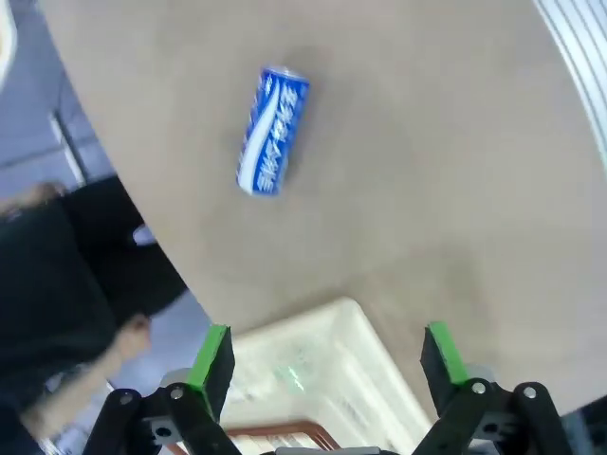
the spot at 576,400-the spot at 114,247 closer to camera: spot at 576,400
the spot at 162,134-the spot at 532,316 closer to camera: spot at 532,316
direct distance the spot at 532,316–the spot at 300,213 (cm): 33.2
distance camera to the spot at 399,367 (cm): 45.6
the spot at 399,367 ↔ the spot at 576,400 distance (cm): 33.2
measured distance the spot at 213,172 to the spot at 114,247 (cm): 52.3
